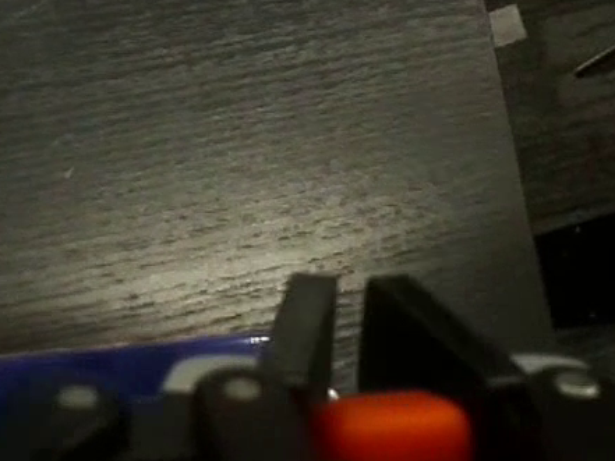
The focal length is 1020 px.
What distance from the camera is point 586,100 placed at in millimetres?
1451

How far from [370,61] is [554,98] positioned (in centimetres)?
114.3

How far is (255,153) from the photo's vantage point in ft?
1.10

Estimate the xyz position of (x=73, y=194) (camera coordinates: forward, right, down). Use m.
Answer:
(0.322, -0.075, -0.012)

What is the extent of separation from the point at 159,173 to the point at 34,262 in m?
0.05

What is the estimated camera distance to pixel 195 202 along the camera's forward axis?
1.077ft

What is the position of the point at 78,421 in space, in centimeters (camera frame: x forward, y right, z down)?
(11.6, -2.7, 2.2)

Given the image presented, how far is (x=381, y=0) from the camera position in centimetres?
35.3

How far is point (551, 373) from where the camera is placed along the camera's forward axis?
0.13m

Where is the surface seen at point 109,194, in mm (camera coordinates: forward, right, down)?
(324, -64, -12)

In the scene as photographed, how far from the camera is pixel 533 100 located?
56.54 inches

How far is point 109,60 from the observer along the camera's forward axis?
0.33 m

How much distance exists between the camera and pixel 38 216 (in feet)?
1.05

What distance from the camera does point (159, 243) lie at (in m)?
0.32

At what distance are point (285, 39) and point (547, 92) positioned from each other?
115.2cm

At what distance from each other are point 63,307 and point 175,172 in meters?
0.06
